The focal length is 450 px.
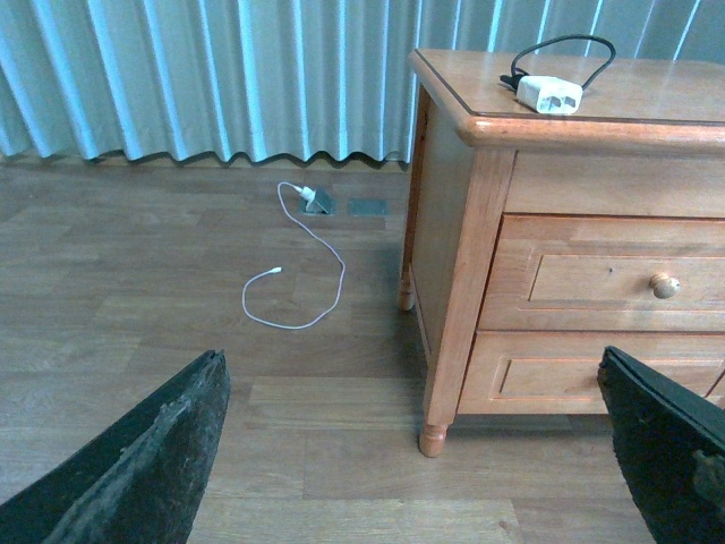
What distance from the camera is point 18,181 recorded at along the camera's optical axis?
1547mm

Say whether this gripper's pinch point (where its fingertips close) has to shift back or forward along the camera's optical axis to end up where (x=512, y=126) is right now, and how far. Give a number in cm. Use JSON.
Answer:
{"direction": "forward", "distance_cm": 27.8}

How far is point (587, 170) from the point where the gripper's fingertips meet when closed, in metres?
0.391

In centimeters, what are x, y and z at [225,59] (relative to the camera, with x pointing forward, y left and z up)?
(148.9, 45.2, 72.7)

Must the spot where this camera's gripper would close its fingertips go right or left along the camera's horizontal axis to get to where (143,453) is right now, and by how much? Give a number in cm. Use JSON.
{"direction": "left", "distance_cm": 4.3}

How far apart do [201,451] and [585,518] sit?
0.691m

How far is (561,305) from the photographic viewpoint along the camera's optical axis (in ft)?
1.660

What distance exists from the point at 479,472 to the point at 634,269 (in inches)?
14.68

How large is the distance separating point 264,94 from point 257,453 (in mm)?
1285

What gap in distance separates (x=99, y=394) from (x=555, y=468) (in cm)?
76.6

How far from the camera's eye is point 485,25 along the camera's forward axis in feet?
4.791

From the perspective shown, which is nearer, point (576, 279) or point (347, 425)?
point (576, 279)

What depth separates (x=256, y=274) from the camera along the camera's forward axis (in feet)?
3.625

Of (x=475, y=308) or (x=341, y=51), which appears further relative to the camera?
(x=341, y=51)

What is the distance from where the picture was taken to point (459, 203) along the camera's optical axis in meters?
0.458

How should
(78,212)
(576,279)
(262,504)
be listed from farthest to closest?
(78,212)
(262,504)
(576,279)

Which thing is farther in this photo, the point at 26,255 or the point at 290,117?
the point at 290,117

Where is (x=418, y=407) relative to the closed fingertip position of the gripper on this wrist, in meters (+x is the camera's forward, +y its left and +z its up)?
(0.672, -0.088, -0.199)

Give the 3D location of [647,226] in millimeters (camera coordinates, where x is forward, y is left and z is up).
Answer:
(455, -289, 54)

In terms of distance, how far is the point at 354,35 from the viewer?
1.485 meters

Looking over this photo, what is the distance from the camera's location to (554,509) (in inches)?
24.67

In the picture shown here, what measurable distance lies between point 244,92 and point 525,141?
4.566 feet

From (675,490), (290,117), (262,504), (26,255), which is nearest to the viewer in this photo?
(675,490)

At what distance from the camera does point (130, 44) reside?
1451mm

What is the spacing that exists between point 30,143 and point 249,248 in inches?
43.66

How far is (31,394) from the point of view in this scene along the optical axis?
30.84 inches

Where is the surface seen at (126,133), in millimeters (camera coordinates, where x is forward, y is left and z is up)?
(1599, 842, 520)
